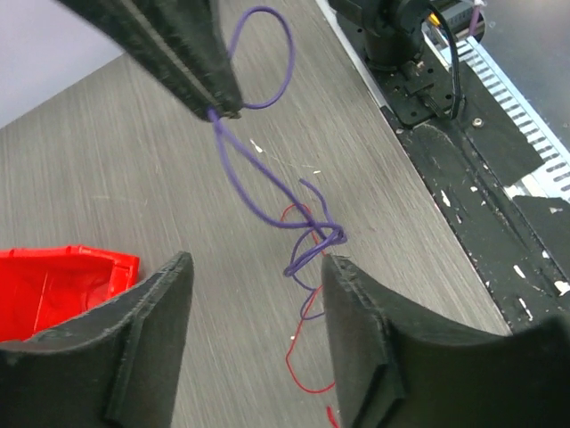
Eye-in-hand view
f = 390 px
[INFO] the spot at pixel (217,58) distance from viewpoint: 5 in
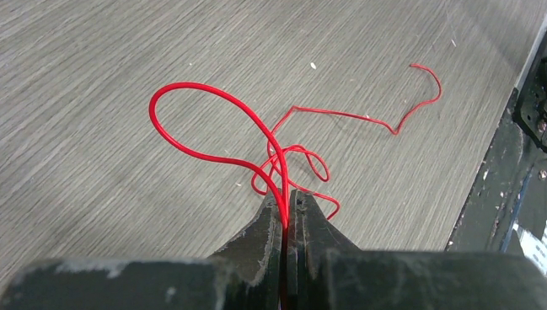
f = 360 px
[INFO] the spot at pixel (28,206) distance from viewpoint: 8 in
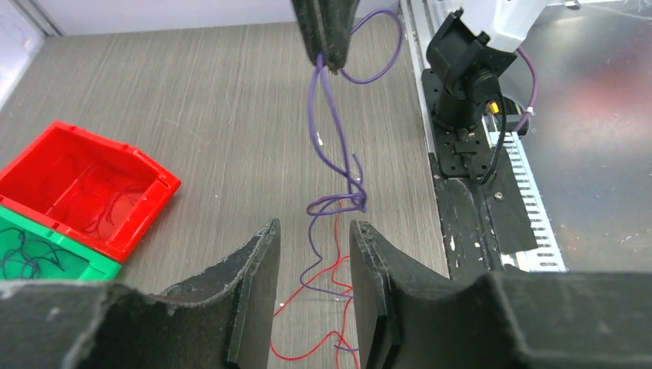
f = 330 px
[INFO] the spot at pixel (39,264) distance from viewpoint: 16 in
